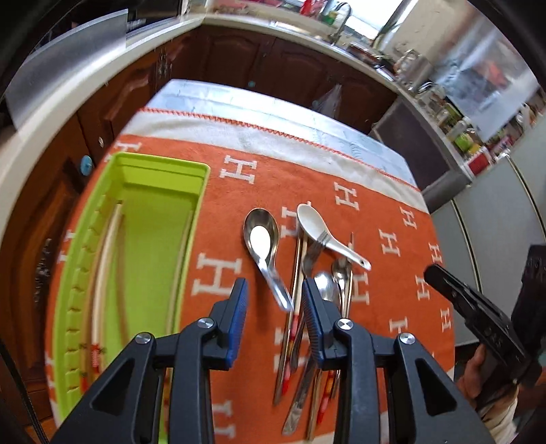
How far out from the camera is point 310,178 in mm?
309

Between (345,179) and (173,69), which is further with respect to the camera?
(173,69)

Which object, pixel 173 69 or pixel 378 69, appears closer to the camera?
pixel 173 69

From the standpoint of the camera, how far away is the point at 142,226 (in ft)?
0.64

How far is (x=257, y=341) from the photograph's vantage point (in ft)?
0.61

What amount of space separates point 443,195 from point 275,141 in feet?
2.49

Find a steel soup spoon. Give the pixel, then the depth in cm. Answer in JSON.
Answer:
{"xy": [261, 239], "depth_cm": 23.2}

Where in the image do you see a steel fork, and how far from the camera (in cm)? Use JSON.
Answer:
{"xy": [312, 254], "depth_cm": 24.3}

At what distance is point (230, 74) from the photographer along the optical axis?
2.631 feet

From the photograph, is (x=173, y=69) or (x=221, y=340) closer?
(x=221, y=340)

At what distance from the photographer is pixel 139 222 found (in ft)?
0.64

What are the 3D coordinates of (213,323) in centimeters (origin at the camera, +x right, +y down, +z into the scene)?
(-2.4, 3.7, 7.7)

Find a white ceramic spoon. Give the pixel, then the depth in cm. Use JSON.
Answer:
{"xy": [315, 227], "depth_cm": 25.1}

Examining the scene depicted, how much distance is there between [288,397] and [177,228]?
0.21 metres

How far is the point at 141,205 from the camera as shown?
0.20 meters

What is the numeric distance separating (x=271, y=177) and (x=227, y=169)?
0.06 m

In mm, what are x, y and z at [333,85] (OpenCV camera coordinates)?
(319, -757, 860)

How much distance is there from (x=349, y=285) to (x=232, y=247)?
0.487 ft

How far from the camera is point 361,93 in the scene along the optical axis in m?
0.88

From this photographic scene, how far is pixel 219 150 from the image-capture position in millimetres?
277

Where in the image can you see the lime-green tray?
(201, 191)
